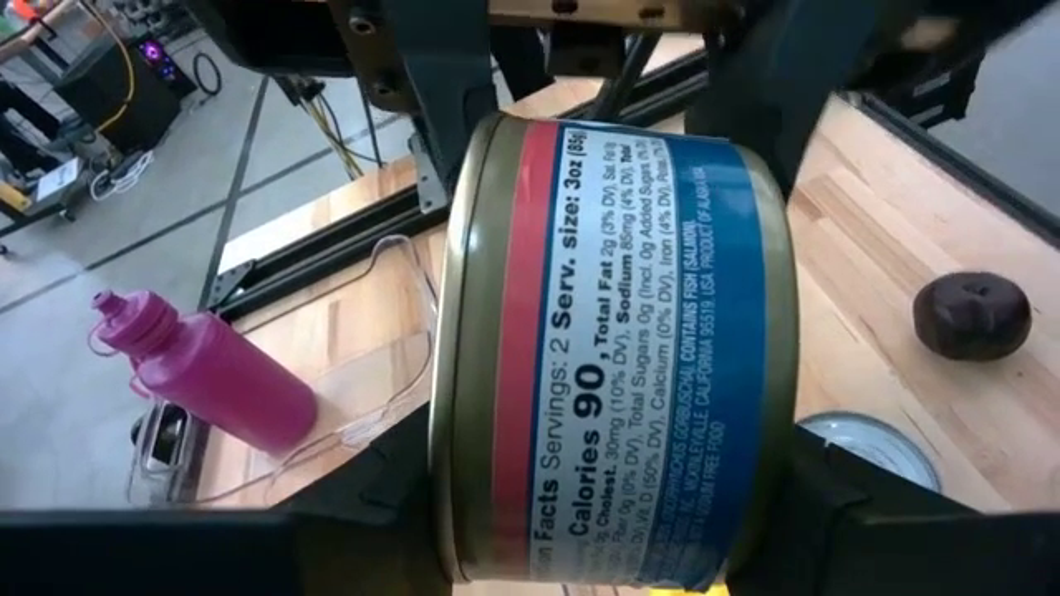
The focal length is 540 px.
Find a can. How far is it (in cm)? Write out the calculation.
Location: (613, 348)
Endpoints: (440, 343), (794, 372)
Size in the image = sqrt((794 - 440)^2 + (372 - 343)^2) = 355 px
Actual size ≈ 4.4 cm
Depth = focal length * actual size / size in the image = 540 * 4.4 / 355 = 6.7 cm
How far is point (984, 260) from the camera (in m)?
0.376
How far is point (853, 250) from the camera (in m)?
0.419
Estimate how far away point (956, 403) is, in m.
0.328
